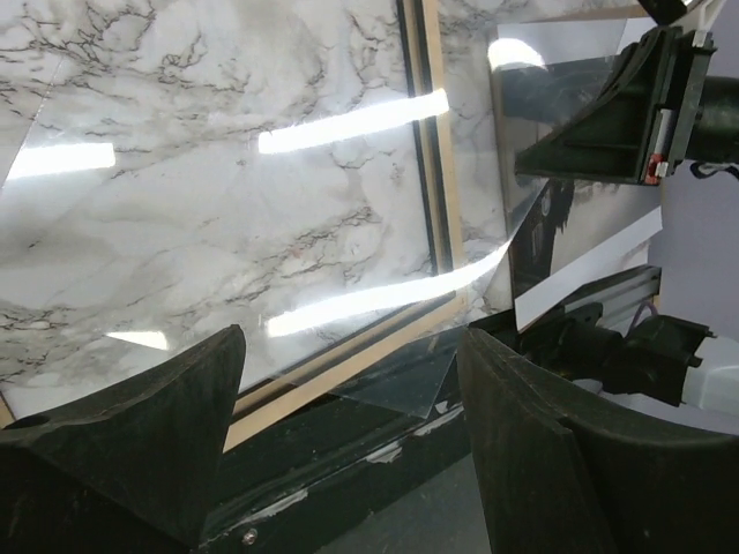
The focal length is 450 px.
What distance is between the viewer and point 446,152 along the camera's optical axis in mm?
380

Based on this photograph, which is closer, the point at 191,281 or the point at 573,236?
the point at 191,281

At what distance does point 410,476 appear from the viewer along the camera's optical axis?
0.420 m

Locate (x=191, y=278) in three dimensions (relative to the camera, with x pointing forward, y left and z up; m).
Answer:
(0.263, 0.106, 0.002)

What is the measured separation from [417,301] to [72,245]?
25.4cm

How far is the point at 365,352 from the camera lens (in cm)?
35.8

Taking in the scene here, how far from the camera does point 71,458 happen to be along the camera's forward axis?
62 mm

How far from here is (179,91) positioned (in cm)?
24.1

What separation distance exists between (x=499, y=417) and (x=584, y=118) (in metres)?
0.287

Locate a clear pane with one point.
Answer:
(403, 387)

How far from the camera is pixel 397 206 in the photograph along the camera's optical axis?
0.356m

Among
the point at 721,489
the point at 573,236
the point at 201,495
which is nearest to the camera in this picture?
the point at 721,489

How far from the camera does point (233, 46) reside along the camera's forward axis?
0.837ft

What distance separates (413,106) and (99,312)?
25.8cm

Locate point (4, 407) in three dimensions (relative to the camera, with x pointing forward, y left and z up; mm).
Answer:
(213, 176, -60)

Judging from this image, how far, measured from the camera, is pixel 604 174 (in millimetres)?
317

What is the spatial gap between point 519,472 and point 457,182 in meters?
0.333

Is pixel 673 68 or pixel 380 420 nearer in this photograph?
pixel 673 68
